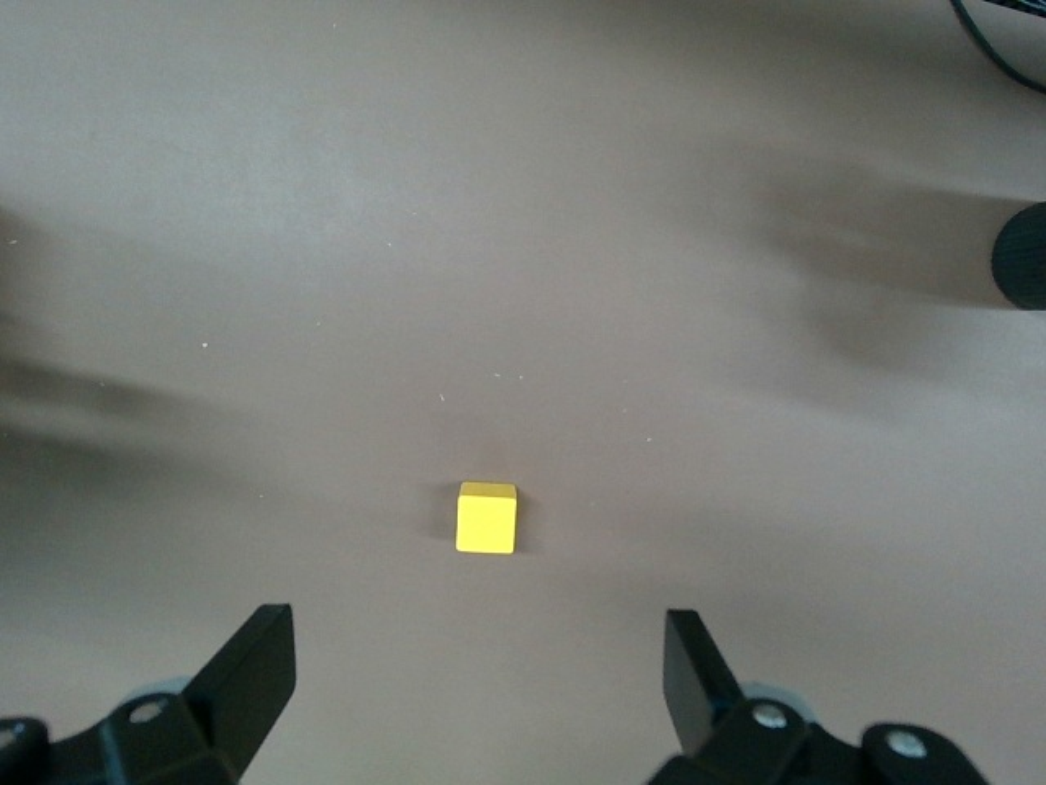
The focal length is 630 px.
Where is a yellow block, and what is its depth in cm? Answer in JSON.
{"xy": [484, 506], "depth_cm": 54.0}
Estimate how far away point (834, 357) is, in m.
0.568
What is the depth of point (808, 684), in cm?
61.1
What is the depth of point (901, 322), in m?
0.564
